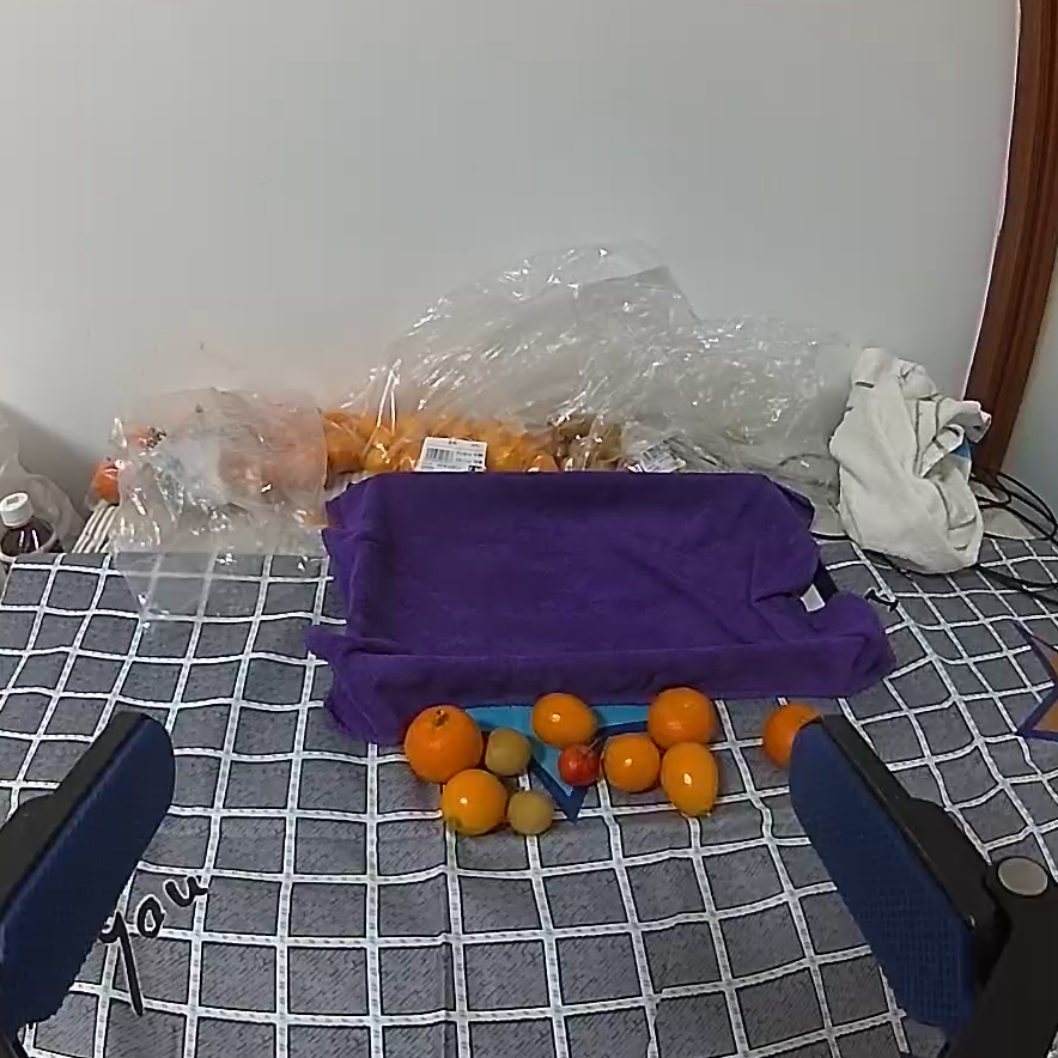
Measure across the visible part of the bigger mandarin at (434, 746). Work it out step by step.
Physical size ≈ 4.2 cm
Edges: (407, 762), (476, 724)
Size in pixels = sqrt((476 - 407)^2 + (762 - 724)^2) = 79 px
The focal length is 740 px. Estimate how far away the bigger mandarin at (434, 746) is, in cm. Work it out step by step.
Distance = focal length * physical size / size in pixels = 740 * 4.2 / 79 = 39.3 cm
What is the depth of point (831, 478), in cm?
64.4
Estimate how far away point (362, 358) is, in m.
0.689
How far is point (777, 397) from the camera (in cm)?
66.6
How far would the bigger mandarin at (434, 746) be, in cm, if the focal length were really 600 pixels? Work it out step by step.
Distance = focal length * physical size / size in pixels = 600 * 4.2 / 79 = 31.9 cm
